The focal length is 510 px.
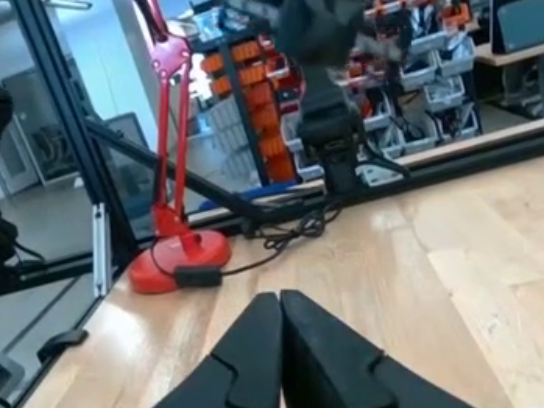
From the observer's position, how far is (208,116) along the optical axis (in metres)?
3.021

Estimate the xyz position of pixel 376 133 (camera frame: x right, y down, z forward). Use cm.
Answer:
(47.3, -32.5, 239.1)

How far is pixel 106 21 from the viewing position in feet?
15.266

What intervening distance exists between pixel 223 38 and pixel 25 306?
220.4 centimetres

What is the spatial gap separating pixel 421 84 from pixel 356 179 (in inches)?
66.25

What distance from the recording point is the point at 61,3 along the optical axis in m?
4.547

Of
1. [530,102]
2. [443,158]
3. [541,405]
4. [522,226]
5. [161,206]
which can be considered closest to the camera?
[541,405]

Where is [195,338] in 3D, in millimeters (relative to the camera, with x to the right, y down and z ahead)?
(-80, 139, 510)

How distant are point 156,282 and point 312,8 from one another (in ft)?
1.275

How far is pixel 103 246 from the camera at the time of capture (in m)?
0.748

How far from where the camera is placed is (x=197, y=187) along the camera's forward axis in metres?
0.759

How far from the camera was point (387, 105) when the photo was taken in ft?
7.696

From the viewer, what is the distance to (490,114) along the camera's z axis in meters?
3.979

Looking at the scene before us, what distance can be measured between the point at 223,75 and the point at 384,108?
3.196ft

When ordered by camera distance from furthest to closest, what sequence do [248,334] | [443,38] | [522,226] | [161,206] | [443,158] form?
[443,38] > [443,158] > [161,206] > [522,226] > [248,334]

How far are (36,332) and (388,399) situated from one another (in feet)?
10.576

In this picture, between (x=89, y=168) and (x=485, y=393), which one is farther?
(x=89, y=168)

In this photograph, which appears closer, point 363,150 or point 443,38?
point 363,150

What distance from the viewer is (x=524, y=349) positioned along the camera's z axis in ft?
1.202

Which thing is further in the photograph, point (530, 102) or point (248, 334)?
point (530, 102)

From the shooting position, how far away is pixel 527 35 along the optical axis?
216.2 centimetres

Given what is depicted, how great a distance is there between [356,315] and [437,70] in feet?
6.494

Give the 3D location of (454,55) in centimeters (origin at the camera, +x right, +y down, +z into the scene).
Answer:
(76.3, -62.8, 223.1)
